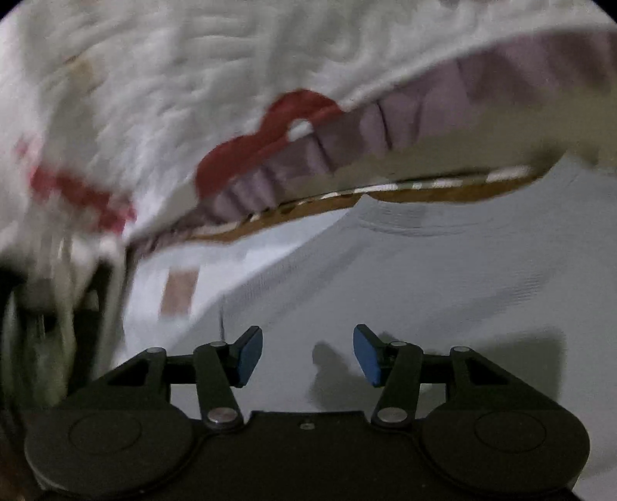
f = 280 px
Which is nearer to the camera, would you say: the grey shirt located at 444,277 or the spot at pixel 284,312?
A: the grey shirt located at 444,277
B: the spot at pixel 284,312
A
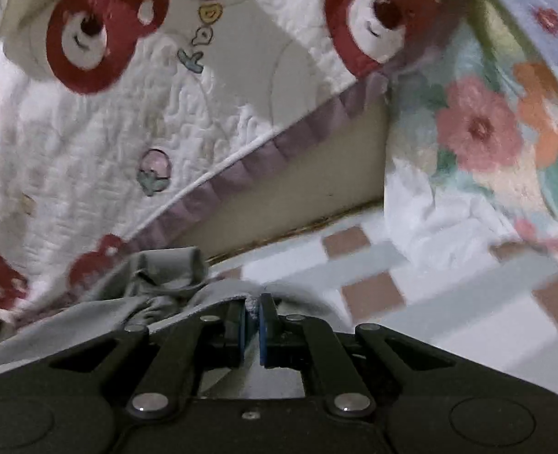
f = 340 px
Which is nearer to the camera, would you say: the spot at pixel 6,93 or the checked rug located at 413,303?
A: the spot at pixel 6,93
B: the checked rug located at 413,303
B
